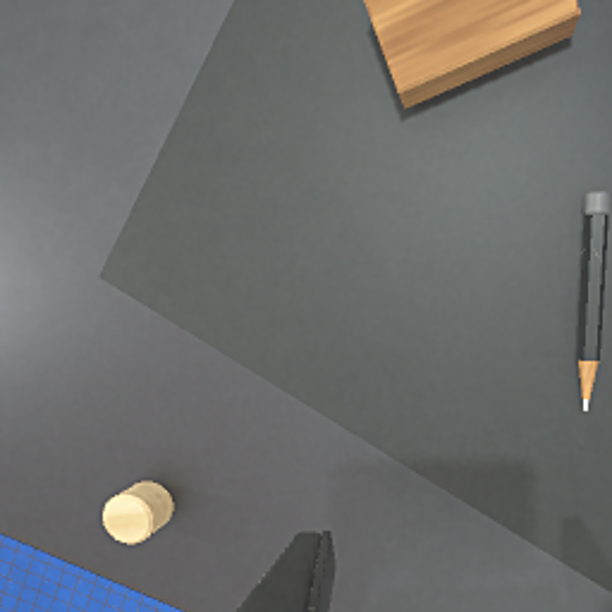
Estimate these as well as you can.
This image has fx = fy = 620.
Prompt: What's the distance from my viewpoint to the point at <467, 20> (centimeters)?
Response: 23.4 centimetres

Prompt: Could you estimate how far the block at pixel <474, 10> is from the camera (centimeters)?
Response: 23.3 centimetres

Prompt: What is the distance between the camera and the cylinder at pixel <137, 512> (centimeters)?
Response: 27.7 centimetres

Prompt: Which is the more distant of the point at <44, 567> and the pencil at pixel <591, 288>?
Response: the point at <44, 567>

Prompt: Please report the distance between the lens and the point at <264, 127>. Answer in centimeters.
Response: 27.8 centimetres

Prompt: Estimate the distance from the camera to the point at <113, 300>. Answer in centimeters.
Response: 29.9 centimetres

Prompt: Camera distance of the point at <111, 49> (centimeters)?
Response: 29.4 centimetres

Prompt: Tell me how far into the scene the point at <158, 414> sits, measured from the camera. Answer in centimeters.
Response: 29.6 centimetres

